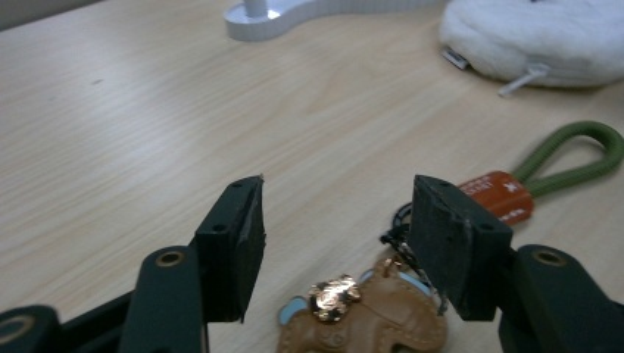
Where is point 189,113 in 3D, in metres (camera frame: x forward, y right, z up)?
(0.206, -0.080, 0.041)

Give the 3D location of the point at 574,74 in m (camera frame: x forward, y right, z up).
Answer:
(0.175, 0.145, 0.057)

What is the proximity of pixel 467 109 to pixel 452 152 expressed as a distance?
0.039m

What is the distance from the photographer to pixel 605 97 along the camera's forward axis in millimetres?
185

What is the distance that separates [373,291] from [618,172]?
0.133 metres

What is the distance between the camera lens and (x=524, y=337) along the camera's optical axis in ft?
0.197

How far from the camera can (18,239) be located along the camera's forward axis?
0.493 ft

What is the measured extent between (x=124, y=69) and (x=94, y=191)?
13.5 centimetres

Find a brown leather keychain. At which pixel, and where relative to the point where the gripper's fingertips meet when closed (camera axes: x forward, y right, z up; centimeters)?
[364,315], offset (-0.3, 0.8, -4.1)

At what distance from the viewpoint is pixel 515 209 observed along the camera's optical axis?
0.128 meters

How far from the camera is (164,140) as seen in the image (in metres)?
0.190

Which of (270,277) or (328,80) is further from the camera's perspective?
(328,80)

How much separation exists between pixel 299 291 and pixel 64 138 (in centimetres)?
18.4

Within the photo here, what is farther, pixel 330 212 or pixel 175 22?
pixel 175 22

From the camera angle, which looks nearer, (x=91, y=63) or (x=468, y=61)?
(x=468, y=61)

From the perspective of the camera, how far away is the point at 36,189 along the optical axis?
0.172m

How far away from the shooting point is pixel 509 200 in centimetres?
12.8

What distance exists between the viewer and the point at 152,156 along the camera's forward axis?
0.596ft
